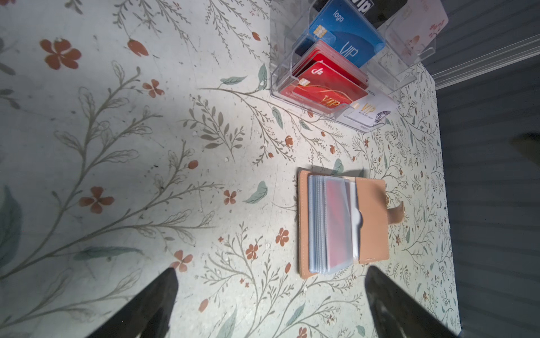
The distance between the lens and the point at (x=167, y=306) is 8.7 cm.
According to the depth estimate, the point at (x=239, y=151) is 17.0 cm from the camera.
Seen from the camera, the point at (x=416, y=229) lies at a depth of 40.7 cm.
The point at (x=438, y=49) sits 56.5 cm from the camera.
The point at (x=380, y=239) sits 26.2 cm from the camera.
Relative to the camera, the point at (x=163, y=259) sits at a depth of 12.7 cm.
